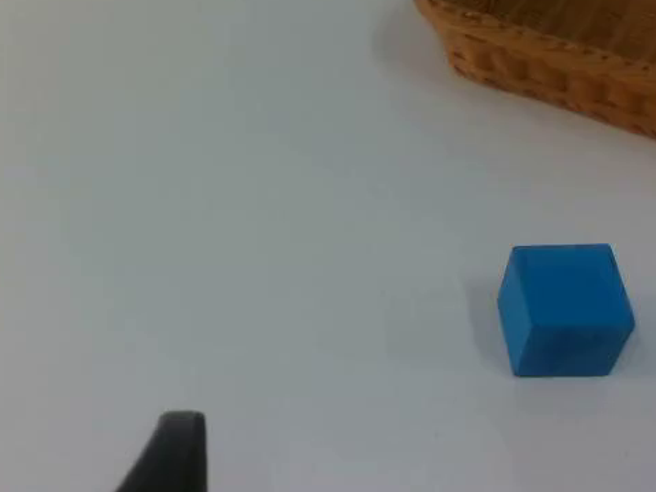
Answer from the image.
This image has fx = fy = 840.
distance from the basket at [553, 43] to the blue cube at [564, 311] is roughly 7 inches
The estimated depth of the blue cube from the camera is 16 inches.
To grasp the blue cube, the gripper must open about 3 inches.
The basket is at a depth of 20 inches.
